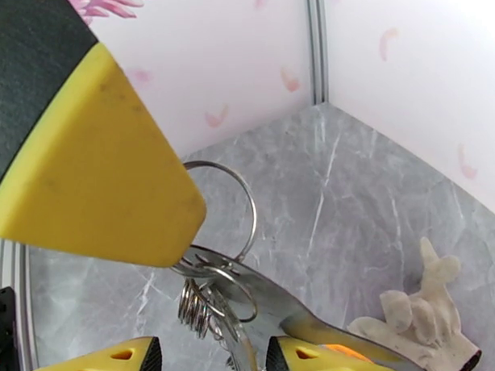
Q: In the camera image, if the gripper moves a little to the right, is it moving toward or away from the cream glove @ [421, 325]?
A: toward B: away from
A: A
Q: Of left or right, which half of the picture contains the cream glove @ [421, 325]?
A: left B: right
A: B
